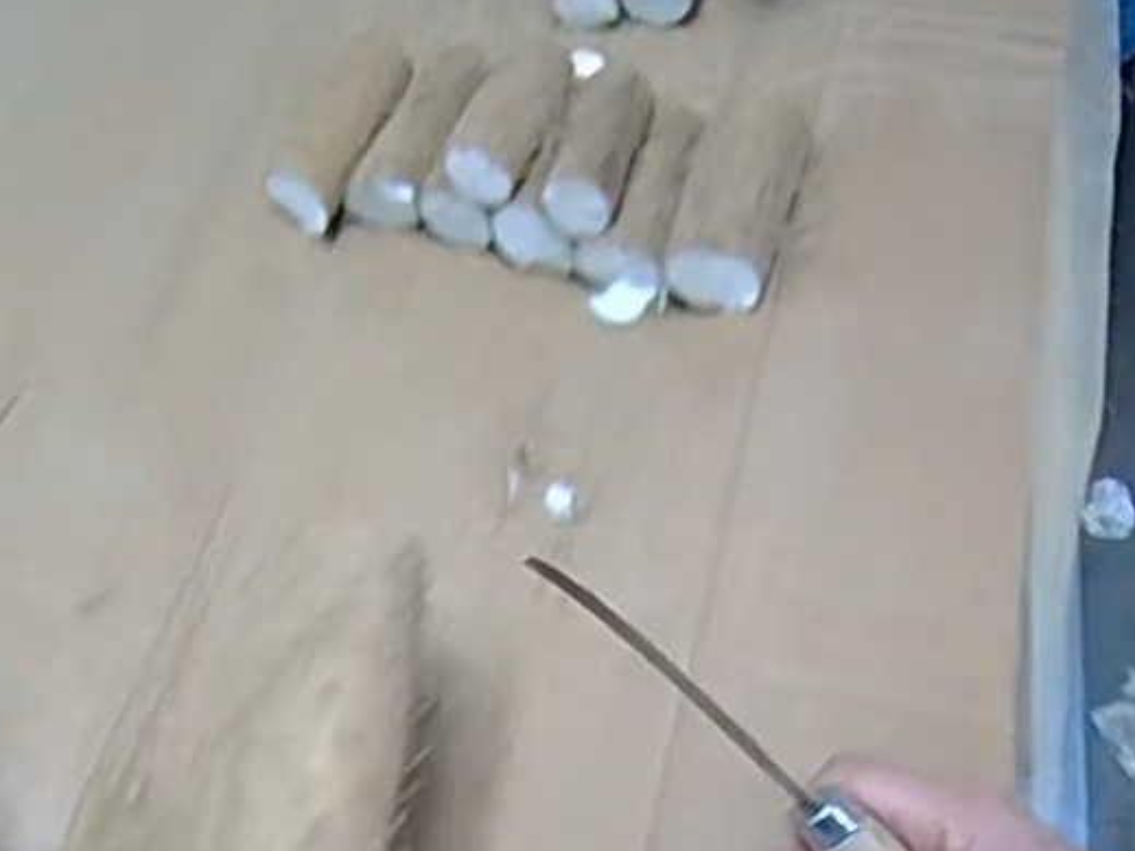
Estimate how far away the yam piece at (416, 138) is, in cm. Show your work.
Edge pixels: (456, 47), (375, 225)
Physical size ≈ 11.2 cm
Size in pixels = √((456 − 375)² + (225 − 47)²) = 196 px
Focal length ≈ 1280 px
Depth = focal length × physical size ÷ size in pixels = 1280 × 11.2 ÷ 196 = 73.1 cm
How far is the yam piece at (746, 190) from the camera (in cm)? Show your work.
Edge pixels: (772, 95), (700, 311)
Physical size ≈ 11.5 cm
Size in pixels = √((772 − 700)² + (311 − 95)²) = 228 px
Depth = focal length × physical size ÷ size in pixels = 1280 × 11.5 ÷ 228 = 64.6 cm
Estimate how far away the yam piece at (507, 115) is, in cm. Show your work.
Edge pixels: (555, 45), (466, 196)
Physical size ≈ 9.2 cm
Size in pixels = √((555 − 466)² + (196 − 45)²) = 175 px
Depth = focal length × physical size ÷ size in pixels = 1280 × 9.2 ÷ 175 = 67.3 cm
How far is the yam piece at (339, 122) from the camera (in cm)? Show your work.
Edge pixels: (389, 32), (288, 218)
Physical size ≈ 12.1 cm
Size in pixels = √((389 − 288)² + (218 − 32)²) = 212 px
Depth = focal length × physical size ÷ size in pixels = 1280 × 12.1 ÷ 212 = 73.1 cm
